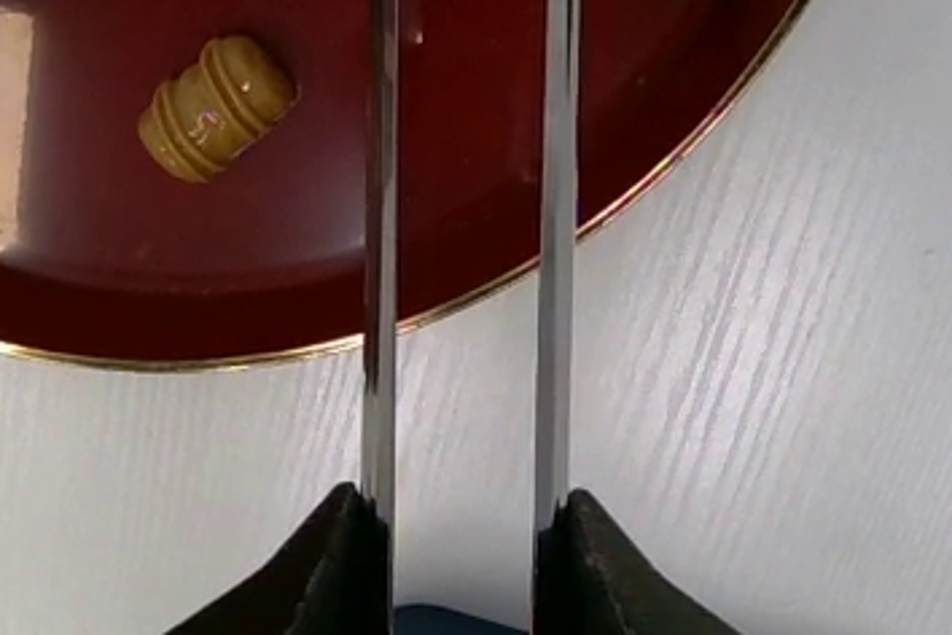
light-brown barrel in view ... yes
